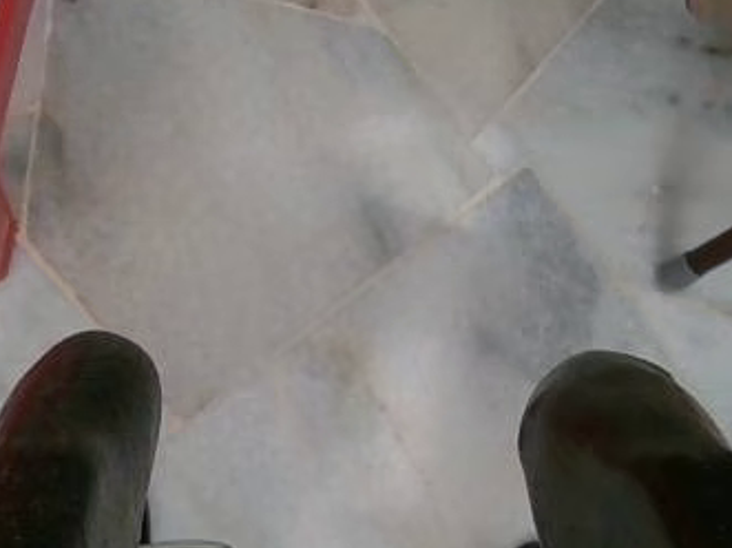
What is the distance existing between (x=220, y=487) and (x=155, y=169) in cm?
23.0

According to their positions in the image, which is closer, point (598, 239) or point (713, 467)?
point (713, 467)

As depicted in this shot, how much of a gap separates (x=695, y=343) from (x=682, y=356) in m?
0.016

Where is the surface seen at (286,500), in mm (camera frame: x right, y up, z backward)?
(-58, -162, -629)

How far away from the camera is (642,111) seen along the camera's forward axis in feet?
2.516

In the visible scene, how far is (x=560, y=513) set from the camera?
0.305 ft

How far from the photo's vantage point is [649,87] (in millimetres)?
772

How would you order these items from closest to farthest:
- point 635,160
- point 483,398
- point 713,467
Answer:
point 713,467, point 483,398, point 635,160

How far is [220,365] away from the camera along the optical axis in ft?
2.070

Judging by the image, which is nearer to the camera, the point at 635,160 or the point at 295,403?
the point at 295,403

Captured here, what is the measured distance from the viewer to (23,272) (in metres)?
0.600

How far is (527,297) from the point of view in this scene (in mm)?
710

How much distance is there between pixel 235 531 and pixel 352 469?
96mm

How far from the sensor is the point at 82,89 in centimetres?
63.5

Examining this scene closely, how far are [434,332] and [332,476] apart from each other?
13.2 centimetres

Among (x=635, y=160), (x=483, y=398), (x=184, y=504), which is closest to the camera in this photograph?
(x=184, y=504)

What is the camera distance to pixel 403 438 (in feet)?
2.171

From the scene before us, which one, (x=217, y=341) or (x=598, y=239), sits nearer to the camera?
(x=217, y=341)

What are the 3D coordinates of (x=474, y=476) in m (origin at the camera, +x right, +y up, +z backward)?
(0.079, -0.152, -0.673)

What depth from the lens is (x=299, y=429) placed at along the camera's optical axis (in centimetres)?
64.0

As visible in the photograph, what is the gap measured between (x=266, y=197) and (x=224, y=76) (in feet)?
0.309

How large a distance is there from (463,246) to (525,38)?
177mm

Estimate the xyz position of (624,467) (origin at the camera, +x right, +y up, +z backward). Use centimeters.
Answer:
(2.3, -1.8, -8.3)
